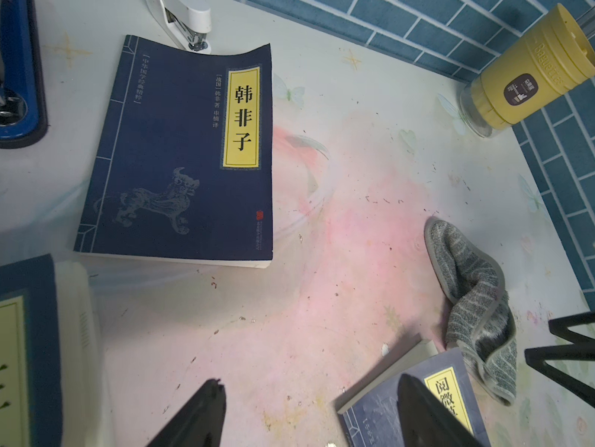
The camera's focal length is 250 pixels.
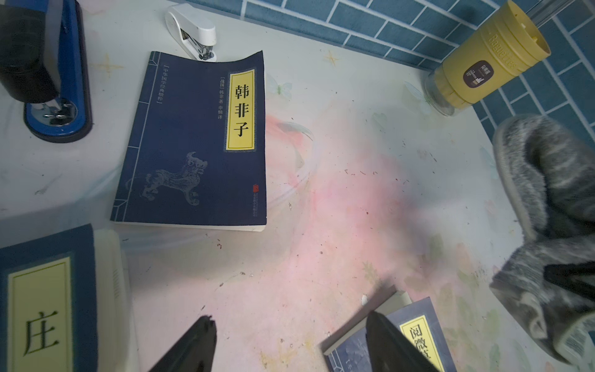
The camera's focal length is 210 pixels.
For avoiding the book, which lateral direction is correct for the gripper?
Right
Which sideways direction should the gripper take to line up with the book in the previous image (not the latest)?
Left
